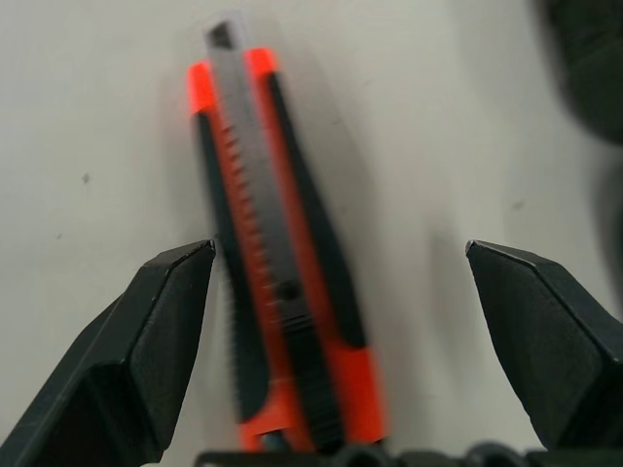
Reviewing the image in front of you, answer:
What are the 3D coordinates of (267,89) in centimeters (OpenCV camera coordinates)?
(-1.2, -4.2, 11.0)

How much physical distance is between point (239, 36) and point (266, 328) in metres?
0.09

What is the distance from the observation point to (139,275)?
75mm

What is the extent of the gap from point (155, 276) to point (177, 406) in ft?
0.09

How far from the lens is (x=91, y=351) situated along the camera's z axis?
0.06 metres

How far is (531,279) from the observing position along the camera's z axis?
2.95 inches

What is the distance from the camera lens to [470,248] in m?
0.10

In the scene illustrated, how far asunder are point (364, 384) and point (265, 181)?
5.8 cm

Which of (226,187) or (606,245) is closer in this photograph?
(226,187)

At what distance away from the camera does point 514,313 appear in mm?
81

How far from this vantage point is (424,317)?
123 mm

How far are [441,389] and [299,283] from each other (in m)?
0.06

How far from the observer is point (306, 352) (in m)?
0.09

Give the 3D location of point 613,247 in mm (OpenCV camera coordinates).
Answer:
(105, 5, 131)

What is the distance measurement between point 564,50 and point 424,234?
3.67 inches

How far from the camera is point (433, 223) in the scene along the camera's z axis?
0.13m

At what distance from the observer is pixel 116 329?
0.208 feet

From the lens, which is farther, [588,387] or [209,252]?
[209,252]

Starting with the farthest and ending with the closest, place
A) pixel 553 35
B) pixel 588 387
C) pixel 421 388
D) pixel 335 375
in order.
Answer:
pixel 553 35 → pixel 421 388 → pixel 335 375 → pixel 588 387

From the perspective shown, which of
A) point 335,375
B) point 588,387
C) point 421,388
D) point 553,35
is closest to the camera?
point 588,387

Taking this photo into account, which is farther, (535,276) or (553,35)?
(553,35)

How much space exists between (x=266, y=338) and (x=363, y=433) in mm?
32

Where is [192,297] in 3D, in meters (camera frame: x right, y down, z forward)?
(-0.027, 0.014, 0.087)
